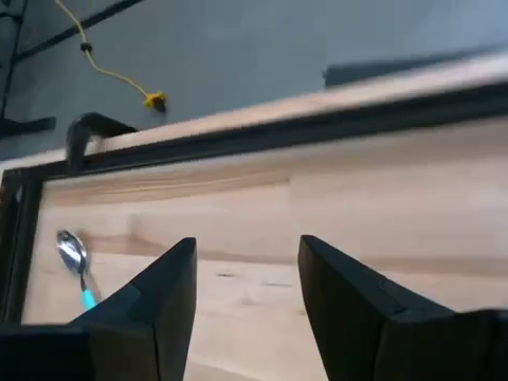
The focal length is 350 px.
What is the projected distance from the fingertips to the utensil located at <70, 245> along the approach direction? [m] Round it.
0.27 m forward.

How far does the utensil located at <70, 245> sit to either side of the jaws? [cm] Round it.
Close to 18 cm to the left.

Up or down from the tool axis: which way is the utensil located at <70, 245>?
It's down.

